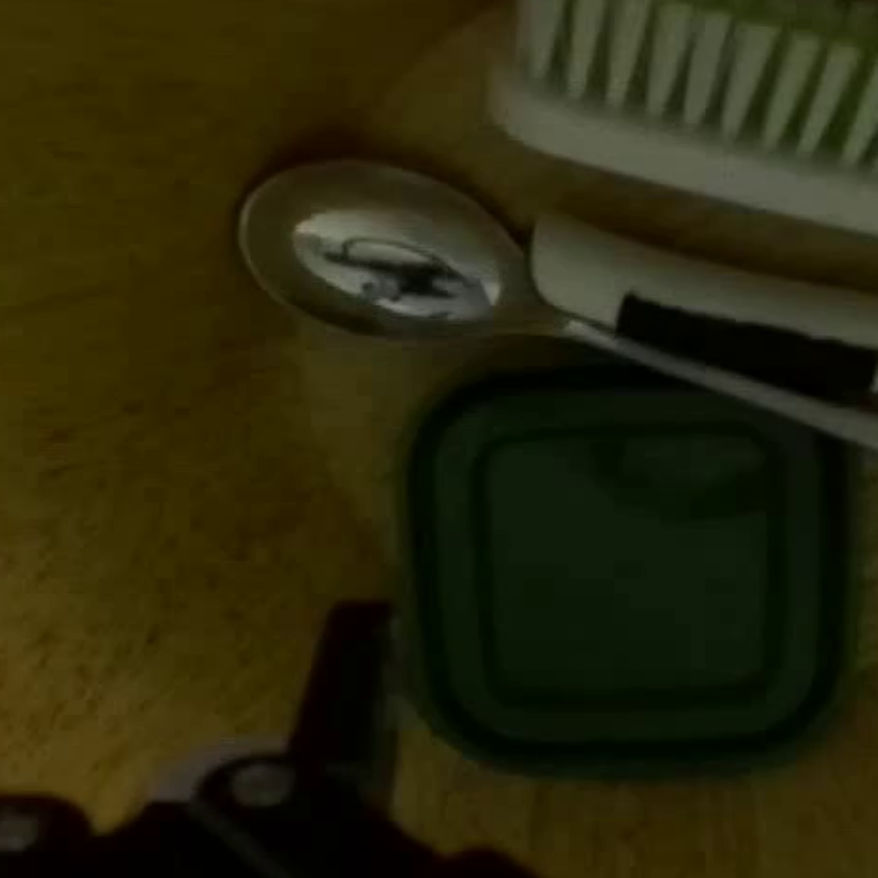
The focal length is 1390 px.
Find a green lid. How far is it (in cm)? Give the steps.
Location: (632, 579)
Edge pixels: (405, 565), (856, 573)
Apparent size = √((856 − 405)² + (573 − 565)²) = 451 px
Actual size ≈ 9.0 cm
Depth = focal length × actual size ÷ apparent size = 1390 × 9.0 ÷ 451 = 27.7 cm
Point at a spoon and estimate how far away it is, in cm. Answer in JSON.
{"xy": [418, 266], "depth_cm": 25.7}
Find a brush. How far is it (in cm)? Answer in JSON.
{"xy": [797, 150], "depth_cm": 22.3}
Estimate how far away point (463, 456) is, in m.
0.27
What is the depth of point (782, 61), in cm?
21.5
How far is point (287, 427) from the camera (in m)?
0.29
